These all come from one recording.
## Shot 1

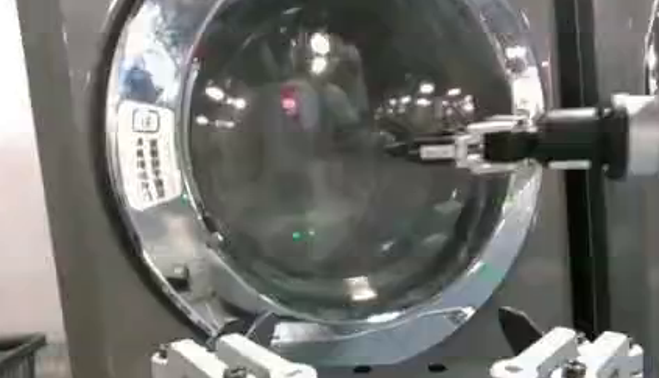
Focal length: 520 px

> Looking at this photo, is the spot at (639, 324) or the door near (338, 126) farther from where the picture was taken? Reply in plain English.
Comparing the spot at (639, 324) with the door near (338, 126), the object at greater depth is the spot at (639, 324).
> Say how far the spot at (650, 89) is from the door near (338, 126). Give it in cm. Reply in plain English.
A straight line from the spot at (650, 89) to the door near (338, 126) would be 50.5 cm long.
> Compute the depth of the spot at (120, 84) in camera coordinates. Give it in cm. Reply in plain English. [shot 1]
The spot at (120, 84) has a depth from the camera of 52.4 cm.
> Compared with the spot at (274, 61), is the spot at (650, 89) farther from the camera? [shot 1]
Yep.
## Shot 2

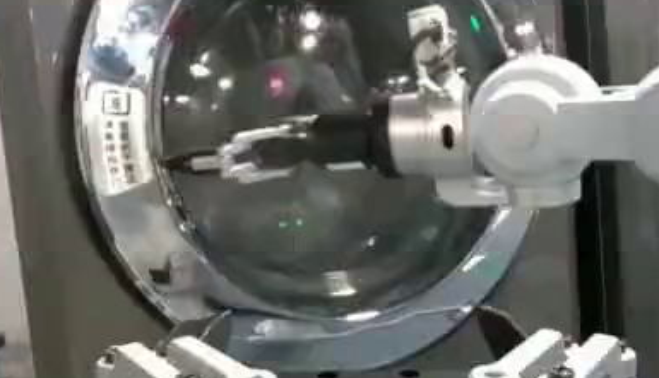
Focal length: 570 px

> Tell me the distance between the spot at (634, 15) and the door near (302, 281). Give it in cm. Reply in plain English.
A straight line from the spot at (634, 15) to the door near (302, 281) would be 58.3 cm long.
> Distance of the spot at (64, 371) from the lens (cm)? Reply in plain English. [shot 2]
The estimated depth of the spot at (64, 371) from the camera is 55.4 cm.
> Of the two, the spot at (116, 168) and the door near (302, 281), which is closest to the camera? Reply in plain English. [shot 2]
Of the spot at (116, 168) and the door near (302, 281), the one in front from the camera's view is the spot at (116, 168).
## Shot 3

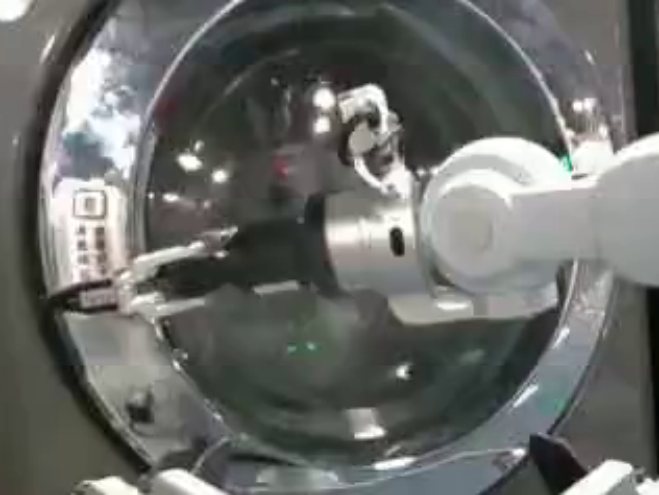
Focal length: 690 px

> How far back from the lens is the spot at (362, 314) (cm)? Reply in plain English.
Seen from the camera, the spot at (362, 314) lies at a depth of 63.9 cm.
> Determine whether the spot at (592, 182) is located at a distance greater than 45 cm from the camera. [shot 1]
Yep.
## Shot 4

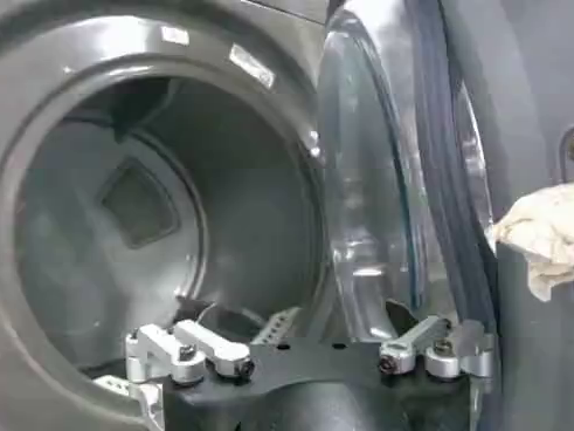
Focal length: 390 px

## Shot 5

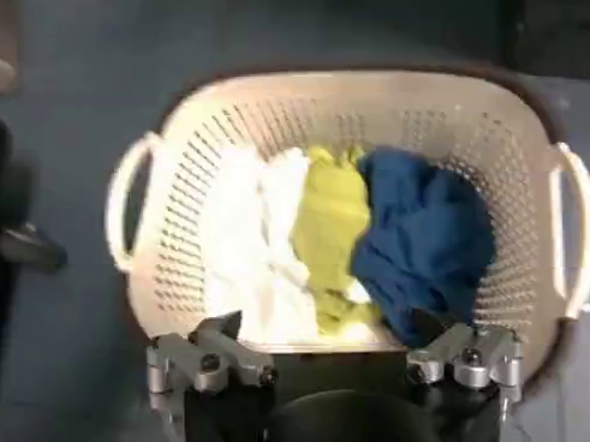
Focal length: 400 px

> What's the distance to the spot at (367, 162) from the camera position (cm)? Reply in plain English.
The distance from the camera to the spot at (367, 162) comes out to 43.9 cm.
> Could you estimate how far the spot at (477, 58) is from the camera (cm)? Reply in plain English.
The depth of the spot at (477, 58) is 47.3 cm.
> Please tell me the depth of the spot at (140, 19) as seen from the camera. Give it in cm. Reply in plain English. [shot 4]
The depth of the spot at (140, 19) is 43.1 cm.
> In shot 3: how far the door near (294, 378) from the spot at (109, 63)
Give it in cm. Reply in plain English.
The Euclidean distance from the door near (294, 378) to the spot at (109, 63) measures 30.5 cm.
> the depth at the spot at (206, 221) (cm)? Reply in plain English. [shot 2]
From where the picture was taken, the spot at (206, 221) is about 58.9 cm away.
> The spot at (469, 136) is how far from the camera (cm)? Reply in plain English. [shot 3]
From where the picture was taken, the spot at (469, 136) is about 67.5 cm away.
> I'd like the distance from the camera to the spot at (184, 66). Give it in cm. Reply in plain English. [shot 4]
Seen from the camera, the spot at (184, 66) lies at a depth of 46.0 cm.
